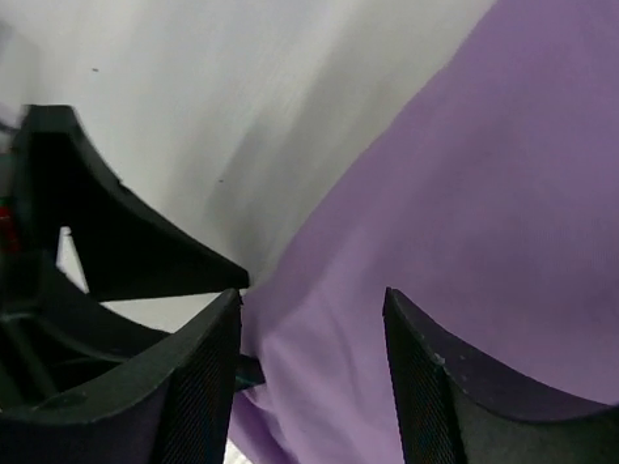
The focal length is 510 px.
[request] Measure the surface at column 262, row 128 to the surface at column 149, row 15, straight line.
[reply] roughly 108 mm
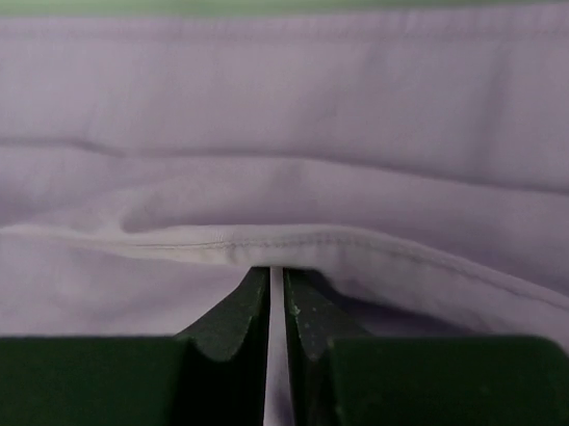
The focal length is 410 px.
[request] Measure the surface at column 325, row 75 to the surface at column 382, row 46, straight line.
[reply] roughly 26 mm
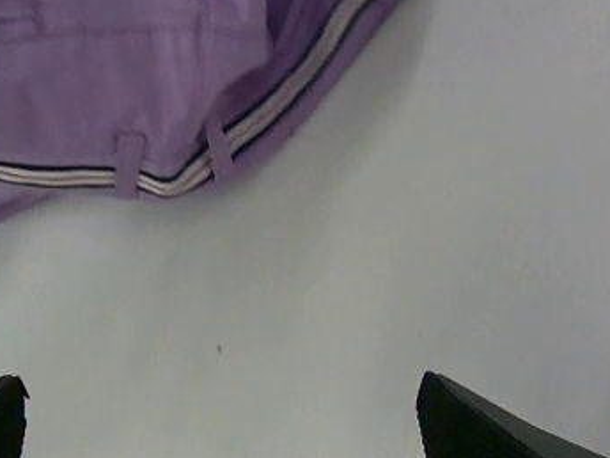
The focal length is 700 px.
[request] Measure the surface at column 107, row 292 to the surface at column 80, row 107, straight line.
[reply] roughly 153 mm
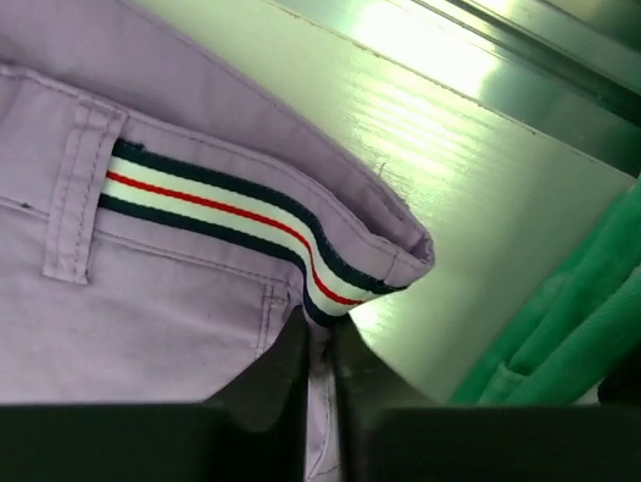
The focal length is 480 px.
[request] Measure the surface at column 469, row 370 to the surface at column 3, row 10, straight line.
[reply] roughly 173 mm
